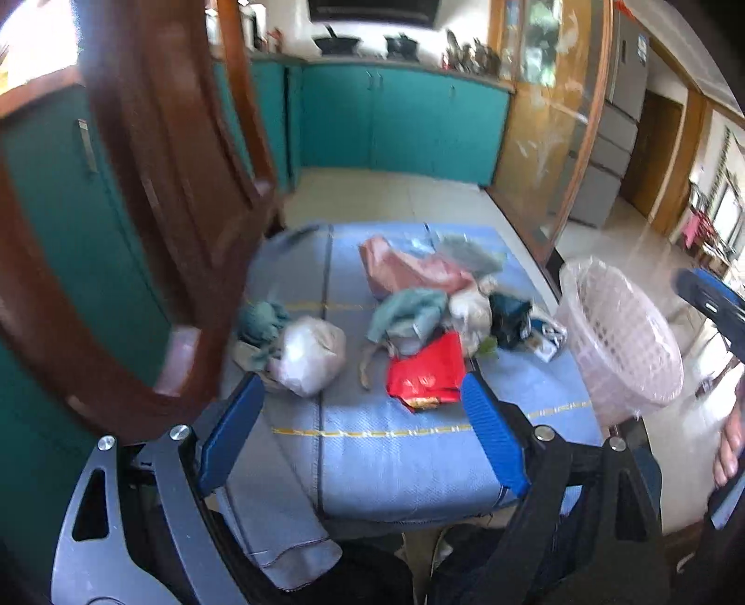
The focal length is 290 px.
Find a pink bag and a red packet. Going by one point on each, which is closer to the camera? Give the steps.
Pink bag: at (405, 270), depth ≈ 27.1 cm
Red packet: at (426, 373), depth ≈ 21.5 cm
Depths: 21.5 < 27.1
Closer: red packet
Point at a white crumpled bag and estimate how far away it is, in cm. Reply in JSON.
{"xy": [308, 354], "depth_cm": 20.7}
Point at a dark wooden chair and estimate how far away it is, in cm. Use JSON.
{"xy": [154, 210], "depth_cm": 13.7}
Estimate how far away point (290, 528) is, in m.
0.160
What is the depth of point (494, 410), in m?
0.081
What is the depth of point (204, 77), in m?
0.177
